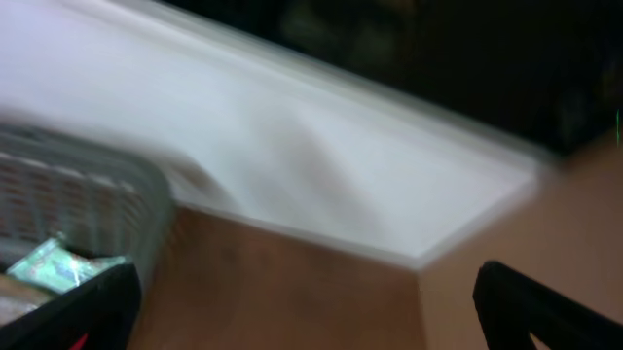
the camera and the point at (359, 279) less than 20 in apart?
Options: Yes | No
No
Which is nearer in depth, the point at (524, 186) or the point at (48, 40)?
Options: the point at (48, 40) | the point at (524, 186)
the point at (48, 40)
Roughly how much farther back than the point at (126, 31) is the point at (408, 222)?
Options: 10.8 in | 6.9 in | 4.4 in
10.8 in
what is distance of the point at (489, 195) to the camera
Options: 23.6 in | 54.1 in | 81.8 in | 35.8 in
23.6 in
Say how far the point at (126, 31) is from the point at (408, 222).
Options: 23.4 in | 5.4 in | 11.2 in
23.4 in
What depth would a depth sensor at the camera report for the point at (503, 179)?
Options: 14.0 in | 22.3 in
22.3 in
Could you tell me how far apart the point at (359, 279) and the point at (503, 179) really are?
Options: 14.2 in | 57.1 in | 114.5 in | 28.5 in
14.2 in
